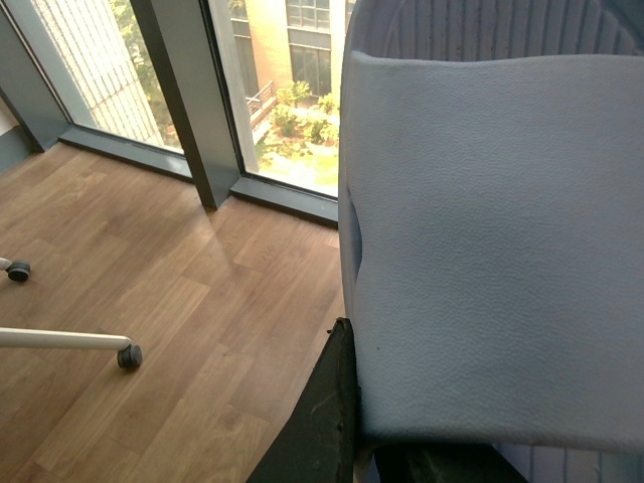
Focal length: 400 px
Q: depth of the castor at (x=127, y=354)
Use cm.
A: About 86.4 centimeters
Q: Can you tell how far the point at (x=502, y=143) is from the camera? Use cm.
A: About 7.1 centimeters
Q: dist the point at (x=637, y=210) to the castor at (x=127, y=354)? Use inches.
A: About 37.8 inches
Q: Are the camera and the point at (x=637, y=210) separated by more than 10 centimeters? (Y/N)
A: N
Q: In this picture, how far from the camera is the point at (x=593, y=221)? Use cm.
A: About 6.5 centimeters
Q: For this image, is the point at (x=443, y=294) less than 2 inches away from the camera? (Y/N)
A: N
